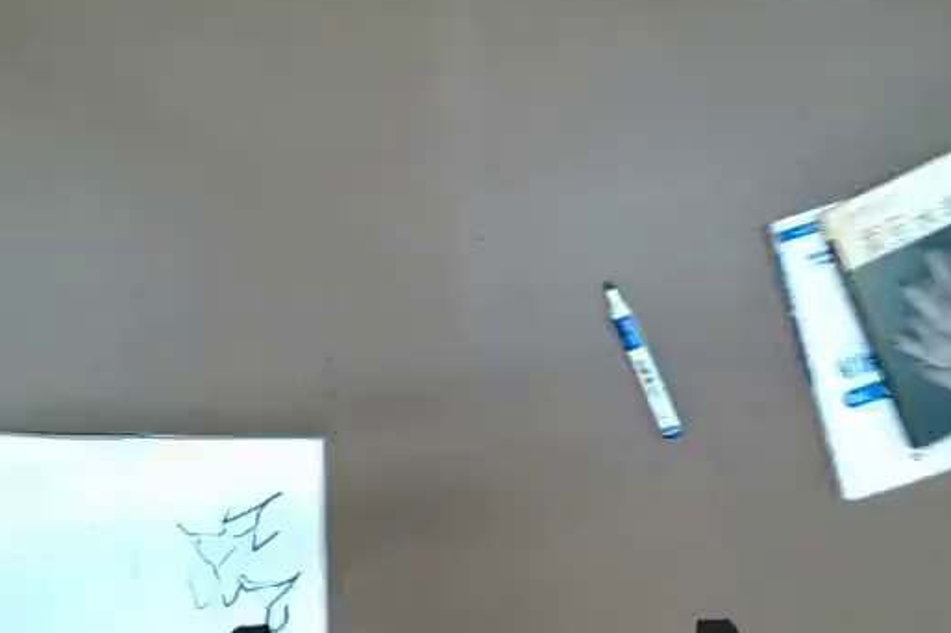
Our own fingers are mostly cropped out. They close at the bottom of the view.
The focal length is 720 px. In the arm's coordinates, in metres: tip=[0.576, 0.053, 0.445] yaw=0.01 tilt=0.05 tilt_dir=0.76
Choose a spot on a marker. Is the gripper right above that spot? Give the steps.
Marker: pixel (622, 315)
Going straight down, the gripper lands at: (505, 397)
Error right in the image: about 0.094 m
Error up in the image: about 0.066 m
Image right, in the arm's axes = (cos(yaw), sin(yaw)) = (cos(0.01), sin(0.01)) = (1.000, 0.010)
Image up, in the arm's axes = (-sin(yaw), cos(yaw)) = (-0.010, 1.000)
Move = error right * image right + error up * image up = 0.094 * (1.000, 0.010) + 0.066 * (-0.010, 1.000) = (0.093, 0.067) m
Goal = tip + move = (0.576, 0.053) + (0.093, 0.067) = (0.669, 0.120) m
Distance to move = sqrt(0.093^2 + 0.067^2) = 0.115 m
Lined up (within 0.02 m)? 0.115 >= 0.02, so no
